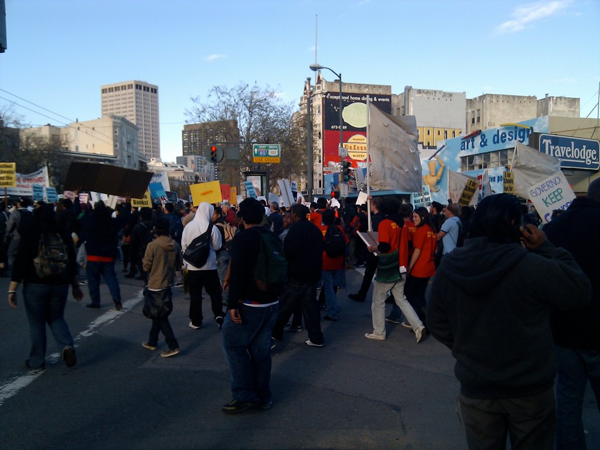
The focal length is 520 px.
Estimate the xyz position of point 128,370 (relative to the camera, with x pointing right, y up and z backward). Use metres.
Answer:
(-1.96, -1.65, -5.95)

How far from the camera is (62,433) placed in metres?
4.27

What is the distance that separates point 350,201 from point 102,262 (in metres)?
38.3

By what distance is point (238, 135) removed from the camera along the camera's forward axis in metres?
39.6

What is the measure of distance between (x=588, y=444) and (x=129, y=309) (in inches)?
297

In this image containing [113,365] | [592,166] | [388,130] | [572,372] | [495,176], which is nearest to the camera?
[572,372]

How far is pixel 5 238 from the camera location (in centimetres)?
1255

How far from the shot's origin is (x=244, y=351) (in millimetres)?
4680

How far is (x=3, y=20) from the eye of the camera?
8578 millimetres

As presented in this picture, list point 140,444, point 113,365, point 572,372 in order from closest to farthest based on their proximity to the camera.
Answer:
point 572,372, point 140,444, point 113,365

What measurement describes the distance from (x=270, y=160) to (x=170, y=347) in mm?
23087

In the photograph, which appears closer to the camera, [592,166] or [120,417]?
[120,417]

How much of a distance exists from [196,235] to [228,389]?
3.04m

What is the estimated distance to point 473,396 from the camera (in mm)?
2557

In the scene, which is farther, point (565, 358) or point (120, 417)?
point (120, 417)

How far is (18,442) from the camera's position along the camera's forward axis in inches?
162

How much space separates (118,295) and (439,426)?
674 centimetres

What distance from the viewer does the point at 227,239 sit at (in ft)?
32.2

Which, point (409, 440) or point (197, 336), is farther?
point (197, 336)

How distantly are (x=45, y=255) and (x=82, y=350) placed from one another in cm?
162

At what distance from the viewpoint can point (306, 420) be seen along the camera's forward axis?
14.9 ft

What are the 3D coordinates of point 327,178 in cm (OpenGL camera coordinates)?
(326, 557, -6231)

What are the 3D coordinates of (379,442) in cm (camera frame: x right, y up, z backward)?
(63, -172, -412)
